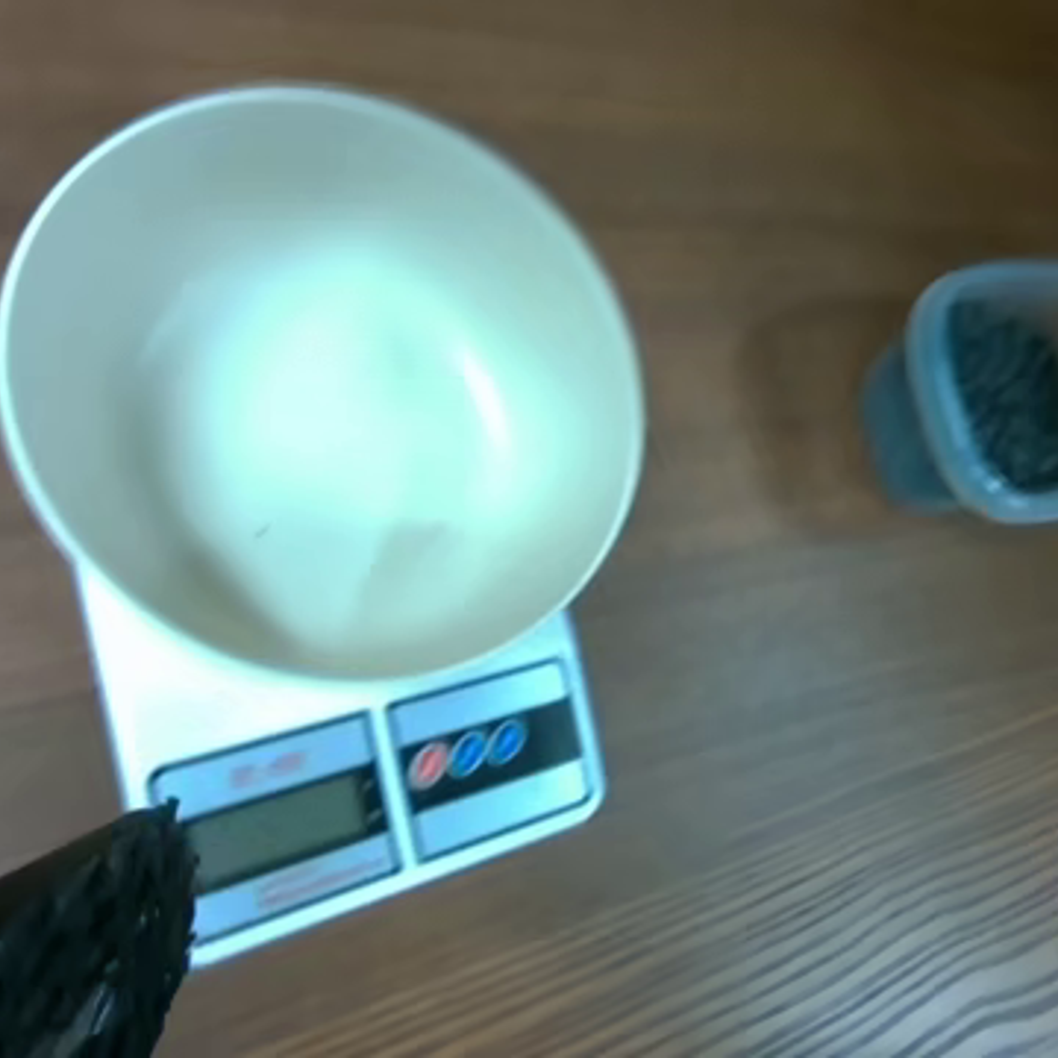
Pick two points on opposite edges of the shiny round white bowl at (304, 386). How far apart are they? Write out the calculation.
Real size: about 16.5 cm
Edges: (22, 236), (616, 533)
Size in pixels = sqrt((616 - 22)^2 + (533 - 236)^2) = 664 px
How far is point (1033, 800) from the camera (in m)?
0.484
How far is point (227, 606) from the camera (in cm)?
27.8
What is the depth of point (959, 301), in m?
0.430
